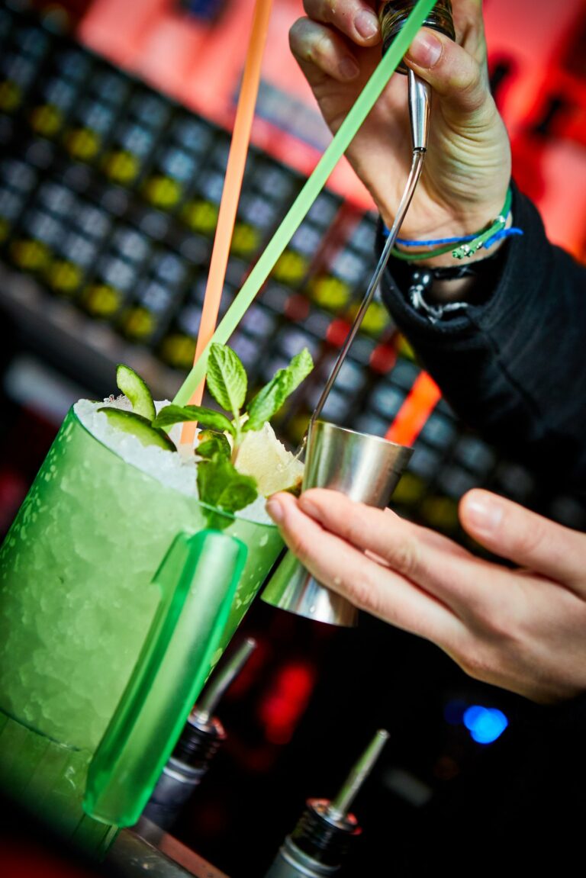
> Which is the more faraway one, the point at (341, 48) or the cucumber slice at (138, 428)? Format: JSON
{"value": "point at (341, 48)"}
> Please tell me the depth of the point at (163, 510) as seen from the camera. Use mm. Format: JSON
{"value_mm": 442}
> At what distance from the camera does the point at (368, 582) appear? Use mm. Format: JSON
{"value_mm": 416}
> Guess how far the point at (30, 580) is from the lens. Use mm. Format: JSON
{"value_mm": 460}
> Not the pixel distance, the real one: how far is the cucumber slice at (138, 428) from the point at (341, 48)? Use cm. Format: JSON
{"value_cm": 28.8}
